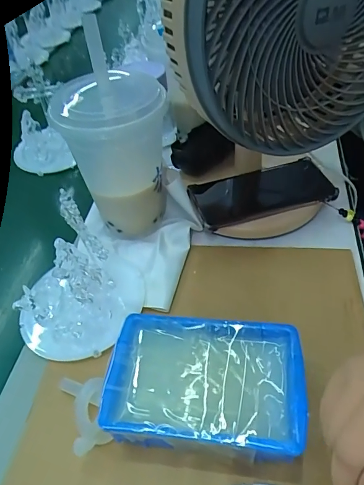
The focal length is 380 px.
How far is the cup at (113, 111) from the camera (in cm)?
41.2
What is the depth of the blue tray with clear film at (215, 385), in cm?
30.4
